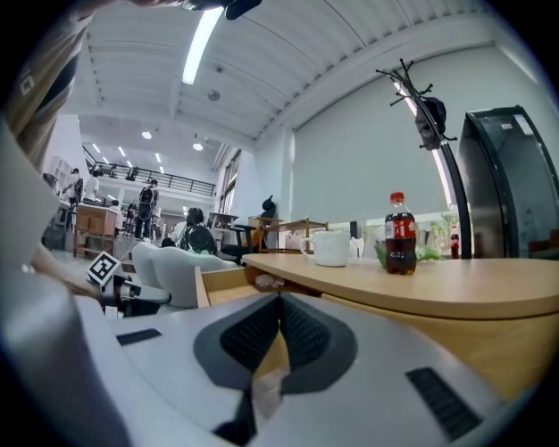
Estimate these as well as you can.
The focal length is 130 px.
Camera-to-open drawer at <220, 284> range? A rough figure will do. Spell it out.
forty-one centimetres
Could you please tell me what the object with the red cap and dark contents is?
It is a bottle of cola.
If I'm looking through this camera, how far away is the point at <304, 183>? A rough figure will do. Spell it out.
one hundred eighty-nine centimetres
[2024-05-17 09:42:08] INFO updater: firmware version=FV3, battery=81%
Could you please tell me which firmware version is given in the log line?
The firmware version given in the log line is FV3.
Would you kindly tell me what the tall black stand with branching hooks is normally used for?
It is normally used for hanging coats, hats and bags.
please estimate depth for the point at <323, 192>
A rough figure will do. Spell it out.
one hundred fifty-nine centimetres
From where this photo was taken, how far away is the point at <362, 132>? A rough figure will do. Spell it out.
one hundred twenty-two centimetres
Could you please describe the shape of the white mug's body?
Roughly cylindrical
